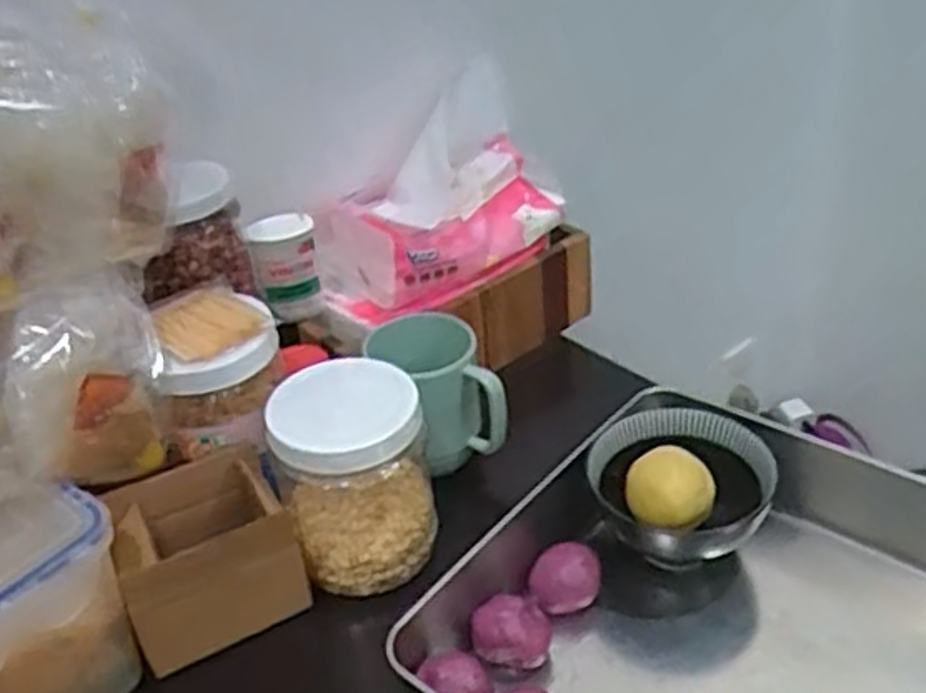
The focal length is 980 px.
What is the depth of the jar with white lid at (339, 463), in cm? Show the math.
Edges: (333, 359), (373, 596)
True span ~ 15.0 cm
Span in the image = sqrt((373 - 333)**2 + (596 - 359)**2) = 240 px
Depth = focal length * true span / span in the image = 980 * 15.0 / 240 = 61.2 cm
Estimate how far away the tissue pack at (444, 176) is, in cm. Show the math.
Edges: (505, 94), (323, 286)
True span ~ 21.0 cm
Span in the image = sqrt((505 - 323)**2 + (286 - 94)**2) = 265 px
Depth = focal length * true span / span in the image = 980 * 21.0 / 265 = 77.7 cm
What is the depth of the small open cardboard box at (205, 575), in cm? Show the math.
Edges: (171, 469), (236, 644)
True span ~ 11.1 cm
Span in the image = sqrt((236 - 171)**2 + (644 - 469)**2) = 187 px
Depth = focal length * true span / span in the image = 980 * 11.1 / 187 = 58.2 cm
